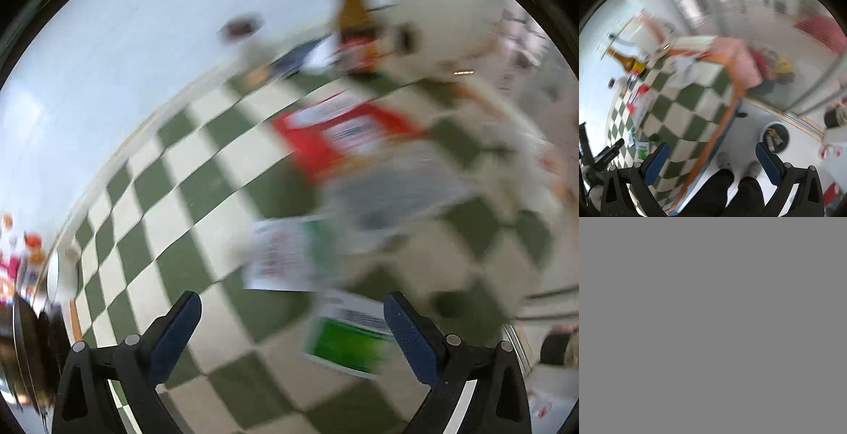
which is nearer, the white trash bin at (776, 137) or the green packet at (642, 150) The green packet
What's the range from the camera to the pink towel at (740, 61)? 31.1 cm
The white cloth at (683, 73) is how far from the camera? 29.9 cm
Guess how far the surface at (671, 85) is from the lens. 30.6 cm
